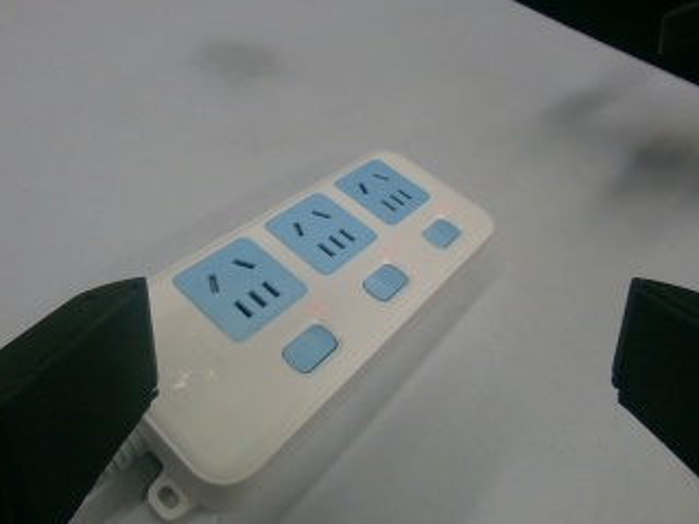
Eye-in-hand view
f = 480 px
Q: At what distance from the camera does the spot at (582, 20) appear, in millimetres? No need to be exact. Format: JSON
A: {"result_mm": 569}
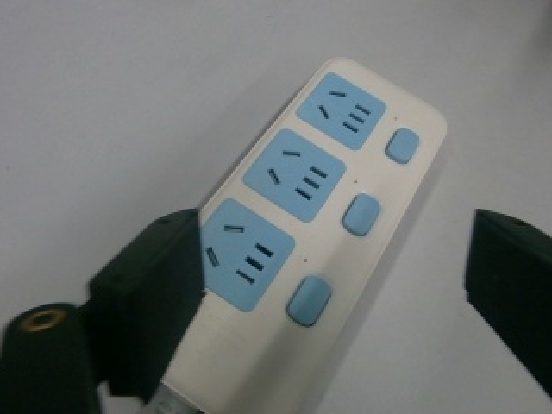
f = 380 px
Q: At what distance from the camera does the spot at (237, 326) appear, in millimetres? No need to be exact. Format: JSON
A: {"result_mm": 138}
